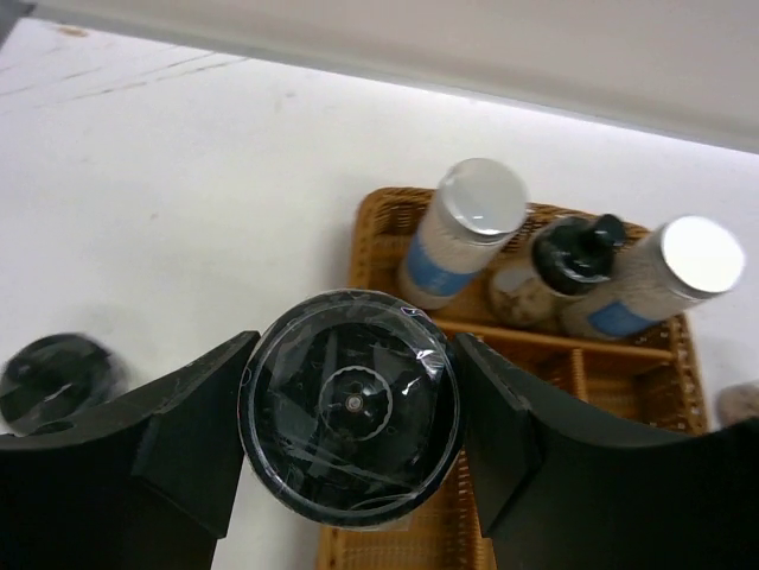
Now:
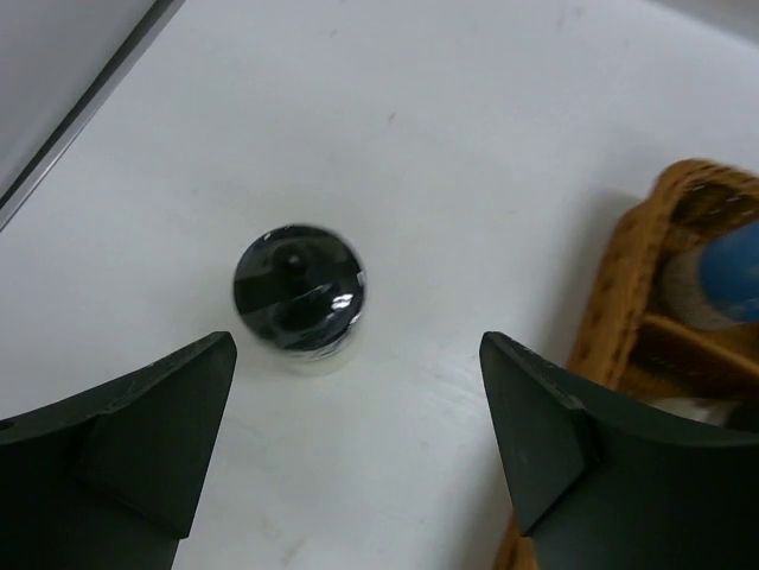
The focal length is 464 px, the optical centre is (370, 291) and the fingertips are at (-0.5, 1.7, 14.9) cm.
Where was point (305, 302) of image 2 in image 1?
[58, 397]
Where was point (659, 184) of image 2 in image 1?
[358, 214]
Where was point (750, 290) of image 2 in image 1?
[428, 273]
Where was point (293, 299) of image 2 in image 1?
[47, 399]
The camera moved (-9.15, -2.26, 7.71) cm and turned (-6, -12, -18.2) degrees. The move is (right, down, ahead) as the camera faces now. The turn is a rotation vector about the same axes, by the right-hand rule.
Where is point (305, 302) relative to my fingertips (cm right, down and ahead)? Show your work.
Same point in image 1: (58, 397)
Lens distortion: small
Without the rotation = (58, 397) rotated by (6, 12, 18.2) degrees = (176, 263)
Parallax in x = 176 - 305 = -129 px
Pixels from centre = 176 - 370 = -194 px
Depth = (focal length * move right - pixels from centre * move ahead) / parallax = (464 * (-9.15) - (-194) * 7.71) / (-129) = (-4245.6 - (-1495.74)) / (-129) = -2749.86 / (-129) = 21.3 cm
Right of the camera = (x - centre x) * depth / focal length = (305 - 370) * 21.3 / 464 = -3.0 cm
Down from the camera = (y - centre y) * depth / focal length = (302 - 291) * 21.3 / 464 = 0.5 cm
From the fingertips = (right, down, depth) - fingertips = (-3.0, 0.5, 21.3) - (-0.5, 1.7, 14.9) = (-2.5, -1.2, 6.4) cm
If I closed now, would that point be between the fingertips? no
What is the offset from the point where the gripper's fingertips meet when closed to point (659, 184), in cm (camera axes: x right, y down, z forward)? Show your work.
Same point in image 1: (358, 214)
Lens distortion: small
Without the rotation = (358, 214) rotated by (6, 12, 18.2) degrees = (489, 177)
Parallax in x = 489 - 659 = -170 px
Pixels from centre = 489 - 370 = 119 px
Depth = (focal length * move right - pixels from centre * move ahead) / parallax = (464 * (-9.15) - 119 * 7.71) / (-170) = (-4245.6 - 917.49) / (-170) = -5163.09 / (-170) = 30.4 cm
Right of the camera ~ 19.2 cm
Down from the camera ~ -7.1 cm
From the fingertips = (right, down, depth) - fingertips = (19.2, -7.1, 30.4) - (-0.5, 1.7, 14.9) = (19.7, -8.8, 15.5) cm
If I closed now, would that point be between the fingertips? no
